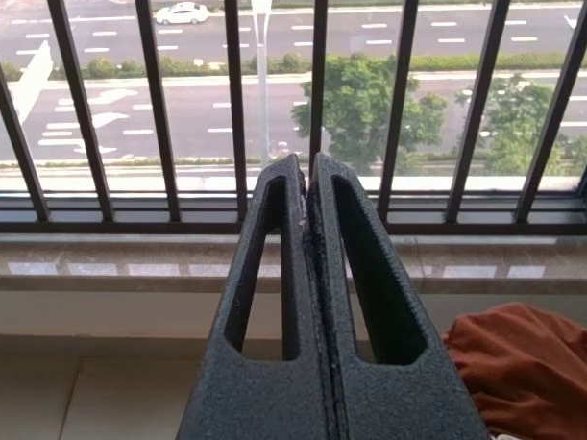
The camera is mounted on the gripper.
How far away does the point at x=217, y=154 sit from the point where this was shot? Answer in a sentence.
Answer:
Relative to the camera, the point at x=217, y=154 sits at a depth of 1099mm.
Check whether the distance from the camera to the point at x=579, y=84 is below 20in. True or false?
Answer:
False
